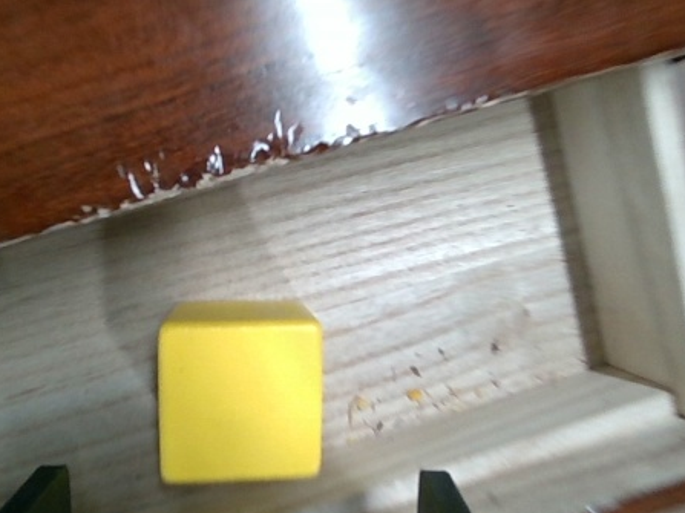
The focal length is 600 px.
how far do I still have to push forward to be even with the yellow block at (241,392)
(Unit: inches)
Roughly 0.8 inches.
